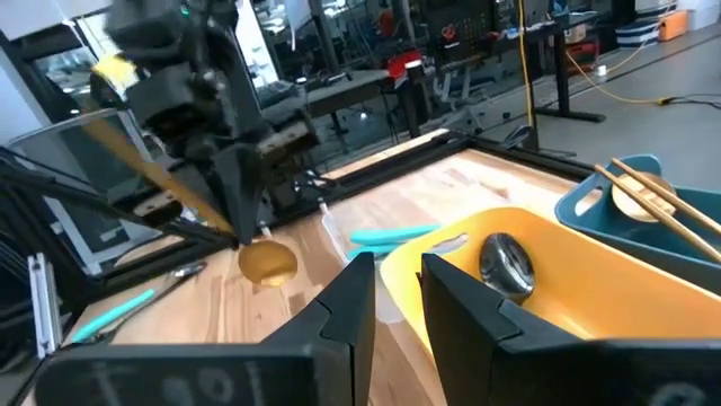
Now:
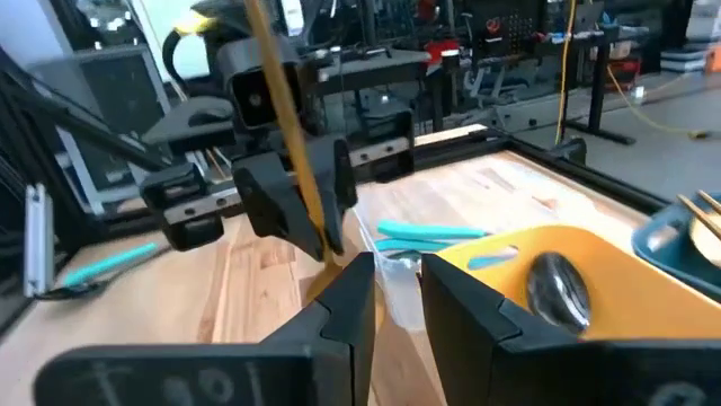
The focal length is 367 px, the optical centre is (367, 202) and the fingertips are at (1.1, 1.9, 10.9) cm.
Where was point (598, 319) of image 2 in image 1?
[541, 284]
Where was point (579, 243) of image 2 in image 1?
[518, 221]
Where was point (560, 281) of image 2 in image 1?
[504, 255]
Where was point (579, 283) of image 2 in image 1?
[522, 255]
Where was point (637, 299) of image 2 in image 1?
[566, 260]
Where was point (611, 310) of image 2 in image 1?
[551, 274]
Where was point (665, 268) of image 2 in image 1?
[587, 232]
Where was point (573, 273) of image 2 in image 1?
[517, 248]
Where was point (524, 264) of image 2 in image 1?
[475, 247]
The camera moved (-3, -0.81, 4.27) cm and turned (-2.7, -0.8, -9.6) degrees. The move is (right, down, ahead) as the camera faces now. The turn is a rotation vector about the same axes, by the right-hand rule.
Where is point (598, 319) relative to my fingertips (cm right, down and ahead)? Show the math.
Match in image 1: (541, 284)
Lens distortion: small
Corrected for the turn = (541, 284) rotated by (2.7, 0.8, 9.6) degrees = (531, 295)
Shift in x = 531 - 598 = -67 px
Pixels from centre = 531 - 367 = 164 px
Depth = (focal length · move right - pixels from centre · move ahead) / shift = (367 · (-3) - 164 · 4.27) / (-67) = (-1101 - 700.28) / (-67) = -1801.28 / (-67) = 26.9 cm
Right of the camera ≈ 17.1 cm
Down from the camera ≈ 8.7 cm
Offset = (right, down, depth) - fingertips = (17.1, 8.7, 26.9) - (1.1, 1.9, 10.9) = (16.0, 6.8, 16.0) cm
Between the fingers? no
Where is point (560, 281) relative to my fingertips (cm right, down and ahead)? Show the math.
Match in image 1: (504, 255)
Lens distortion: small
Corrected for the turn = (504, 255) rotated by (2.7, 0.8, 9.6) degrees = (500, 260)
Shift in x = 500 - 560 = -60 px
Pixels from centre = 500 - 367 = 133 px
Depth = (focal length · move right - pixels from centre · move ahead) / shift = (367 · (-3) - 133 · 4.27) / (-60) = (-1101 - 567.91) / (-60) = -1668.91 / (-60) = 27.8 cm
Right of the camera = (x - centre x) · depth / focal length = (560 - 367) · 27.8 / 367 = 14.6 cm
Down from the camera = (y - centre y) · depth / focal length = (281 - 202) · 27.8 / 367 = 6.0 cm
Offset = (right, down, depth) - fingertips = (14.6, 6.0, 27.8) - (1.1, 1.9, 10.9) = (13.5, 4.1, 16.9) cm
Between the fingers? no
